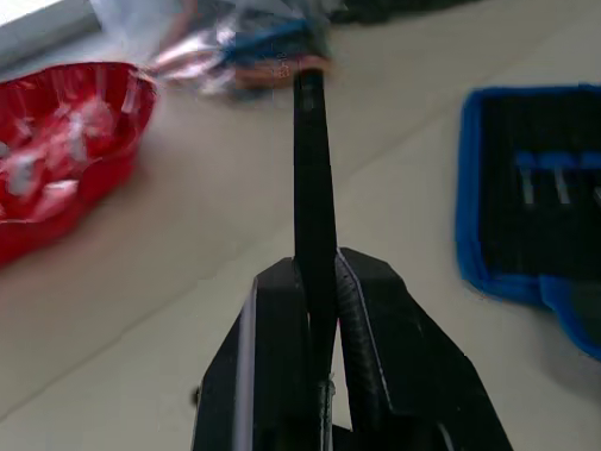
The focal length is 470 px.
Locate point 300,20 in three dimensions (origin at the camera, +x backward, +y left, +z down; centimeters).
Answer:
(-33.6, 0.0, -14.8)

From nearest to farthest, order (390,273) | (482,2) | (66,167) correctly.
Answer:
(390,273) < (66,167) < (482,2)

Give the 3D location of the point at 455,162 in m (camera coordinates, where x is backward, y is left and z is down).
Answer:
(-0.271, -0.088, -0.036)

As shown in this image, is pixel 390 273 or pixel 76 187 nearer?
pixel 390 273

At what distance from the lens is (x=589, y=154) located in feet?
0.822

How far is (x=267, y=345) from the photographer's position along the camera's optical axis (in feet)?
0.212

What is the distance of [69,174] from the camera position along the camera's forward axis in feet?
0.982

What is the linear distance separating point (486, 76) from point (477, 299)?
0.189 m

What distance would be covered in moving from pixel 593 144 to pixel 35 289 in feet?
1.051

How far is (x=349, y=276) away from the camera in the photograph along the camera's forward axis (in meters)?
0.083

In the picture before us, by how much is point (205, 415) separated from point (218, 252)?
0.198m

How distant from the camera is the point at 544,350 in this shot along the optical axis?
0.606 feet

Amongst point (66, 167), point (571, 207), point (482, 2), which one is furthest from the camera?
point (482, 2)

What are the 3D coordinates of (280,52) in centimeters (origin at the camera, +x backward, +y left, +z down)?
(-34.5, 1.5, -12.8)

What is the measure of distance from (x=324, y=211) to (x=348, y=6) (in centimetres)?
37.4

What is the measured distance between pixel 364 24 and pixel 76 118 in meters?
0.271

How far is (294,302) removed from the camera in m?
0.072

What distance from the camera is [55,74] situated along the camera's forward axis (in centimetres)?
36.5

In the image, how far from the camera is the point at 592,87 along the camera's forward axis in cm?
29.1

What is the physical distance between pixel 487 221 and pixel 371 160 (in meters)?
0.083

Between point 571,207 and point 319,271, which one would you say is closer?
point 319,271

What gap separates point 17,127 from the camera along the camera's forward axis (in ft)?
1.210
